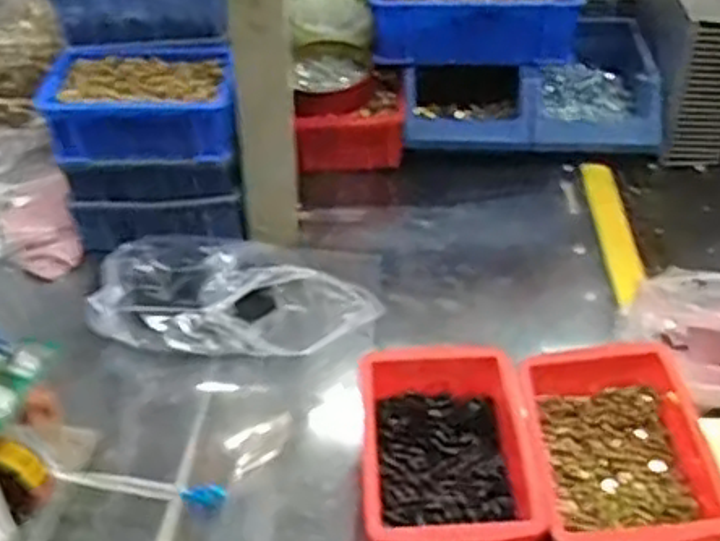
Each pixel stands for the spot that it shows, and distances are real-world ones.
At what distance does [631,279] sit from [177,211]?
0.370 metres

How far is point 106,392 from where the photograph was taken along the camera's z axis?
654mm

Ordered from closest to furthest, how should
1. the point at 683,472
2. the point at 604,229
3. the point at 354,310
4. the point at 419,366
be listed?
the point at 683,472 → the point at 419,366 → the point at 354,310 → the point at 604,229

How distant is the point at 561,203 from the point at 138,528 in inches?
18.26

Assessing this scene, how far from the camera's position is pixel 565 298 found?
0.705 metres

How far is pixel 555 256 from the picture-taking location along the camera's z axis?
748 millimetres

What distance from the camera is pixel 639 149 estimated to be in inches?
33.20

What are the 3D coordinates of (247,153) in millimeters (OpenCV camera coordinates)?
(-90, -94, 725)

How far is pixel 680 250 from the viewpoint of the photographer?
75.4cm

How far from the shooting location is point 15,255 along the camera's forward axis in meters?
0.750

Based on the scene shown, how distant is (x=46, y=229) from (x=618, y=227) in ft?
1.604

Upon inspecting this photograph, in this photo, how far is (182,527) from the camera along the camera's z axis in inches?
21.28

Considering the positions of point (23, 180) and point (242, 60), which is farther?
point (23, 180)

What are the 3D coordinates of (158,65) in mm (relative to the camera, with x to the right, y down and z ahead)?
(-165, -168, 740)

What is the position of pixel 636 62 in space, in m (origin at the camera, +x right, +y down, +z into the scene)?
(0.277, -0.209, 0.900)

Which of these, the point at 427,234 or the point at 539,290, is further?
the point at 427,234

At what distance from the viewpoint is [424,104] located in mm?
927

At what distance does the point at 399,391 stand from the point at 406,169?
13.01 inches

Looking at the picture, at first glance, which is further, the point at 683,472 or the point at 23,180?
the point at 23,180

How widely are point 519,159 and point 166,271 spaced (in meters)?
0.383

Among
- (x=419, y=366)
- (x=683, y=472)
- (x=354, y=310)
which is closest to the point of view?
(x=683, y=472)

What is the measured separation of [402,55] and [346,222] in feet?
0.570

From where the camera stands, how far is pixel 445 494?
552 millimetres
